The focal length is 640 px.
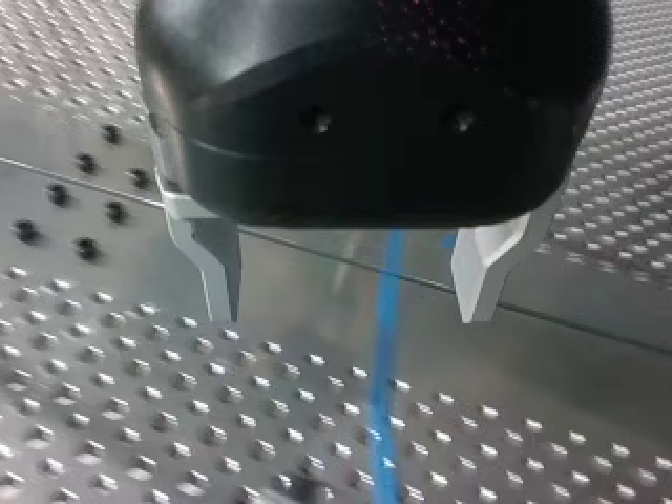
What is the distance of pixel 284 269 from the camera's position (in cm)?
31.9

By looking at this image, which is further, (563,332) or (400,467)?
(563,332)

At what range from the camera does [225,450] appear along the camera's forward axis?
0.242 metres

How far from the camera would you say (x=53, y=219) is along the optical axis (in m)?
0.308

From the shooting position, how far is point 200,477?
0.762ft

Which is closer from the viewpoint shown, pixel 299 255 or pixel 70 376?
pixel 70 376

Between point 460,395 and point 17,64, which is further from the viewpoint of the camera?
point 17,64

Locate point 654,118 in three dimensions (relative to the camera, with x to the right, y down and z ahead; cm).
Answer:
(25.4, -10.6, 53.1)

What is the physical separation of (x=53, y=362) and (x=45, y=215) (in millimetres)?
89

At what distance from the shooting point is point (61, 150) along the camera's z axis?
0.348 meters

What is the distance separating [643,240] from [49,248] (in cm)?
34.2

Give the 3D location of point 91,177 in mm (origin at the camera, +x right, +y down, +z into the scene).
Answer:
(-131, -40, 337)

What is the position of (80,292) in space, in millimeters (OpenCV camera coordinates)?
(-114, 18, 280)

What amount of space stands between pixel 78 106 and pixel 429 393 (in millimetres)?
265

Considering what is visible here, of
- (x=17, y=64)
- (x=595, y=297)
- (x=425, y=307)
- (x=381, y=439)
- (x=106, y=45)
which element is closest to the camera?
(x=381, y=439)

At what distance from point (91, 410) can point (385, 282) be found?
6.10 inches

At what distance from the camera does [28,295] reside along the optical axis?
0.274 m

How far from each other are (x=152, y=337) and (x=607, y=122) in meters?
0.396

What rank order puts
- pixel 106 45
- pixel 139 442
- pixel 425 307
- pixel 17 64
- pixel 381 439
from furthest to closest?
1. pixel 106 45
2. pixel 17 64
3. pixel 425 307
4. pixel 381 439
5. pixel 139 442

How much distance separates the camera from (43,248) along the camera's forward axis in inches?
11.55

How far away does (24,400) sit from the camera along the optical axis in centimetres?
23.8

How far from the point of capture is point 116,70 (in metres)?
0.416

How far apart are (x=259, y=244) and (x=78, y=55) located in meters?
0.203
